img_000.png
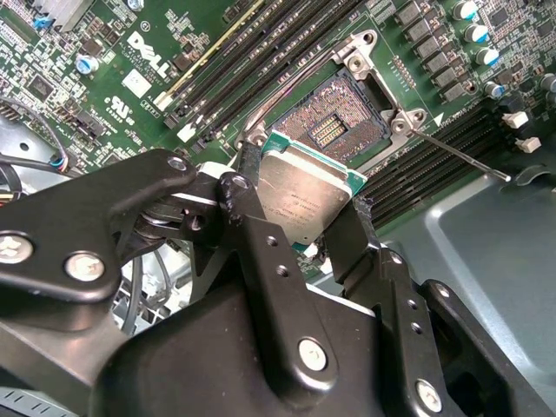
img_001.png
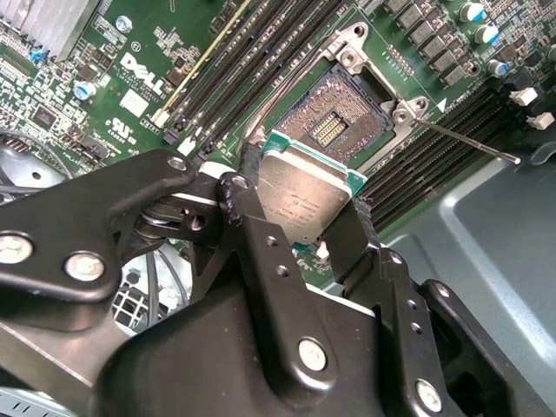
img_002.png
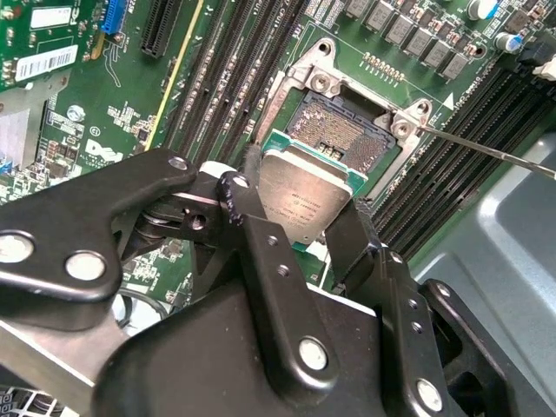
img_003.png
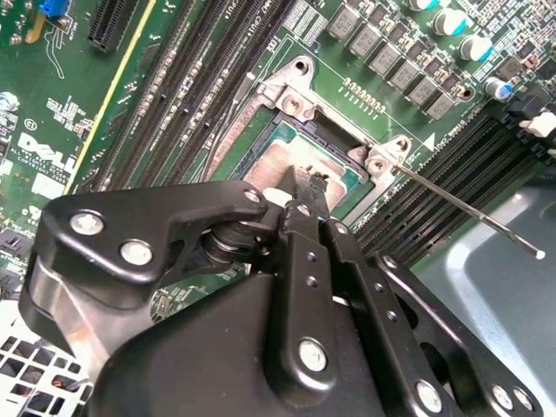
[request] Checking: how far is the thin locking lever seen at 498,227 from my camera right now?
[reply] 10.3 centimetres
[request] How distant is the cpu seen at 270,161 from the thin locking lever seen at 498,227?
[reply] 8.8 centimetres
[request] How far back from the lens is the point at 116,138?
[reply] 14.8 centimetres
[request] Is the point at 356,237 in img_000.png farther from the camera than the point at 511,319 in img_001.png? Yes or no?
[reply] no
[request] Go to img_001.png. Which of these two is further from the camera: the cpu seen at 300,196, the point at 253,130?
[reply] the point at 253,130
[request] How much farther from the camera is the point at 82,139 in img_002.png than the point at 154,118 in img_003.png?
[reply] 3.2 centimetres
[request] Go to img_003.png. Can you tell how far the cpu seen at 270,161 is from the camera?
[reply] 15.0 centimetres
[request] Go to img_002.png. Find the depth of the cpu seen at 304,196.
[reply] 14.7 centimetres
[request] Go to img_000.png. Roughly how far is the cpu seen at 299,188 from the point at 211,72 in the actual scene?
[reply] 9.4 centimetres
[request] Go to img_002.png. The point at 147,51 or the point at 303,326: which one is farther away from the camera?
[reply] the point at 147,51
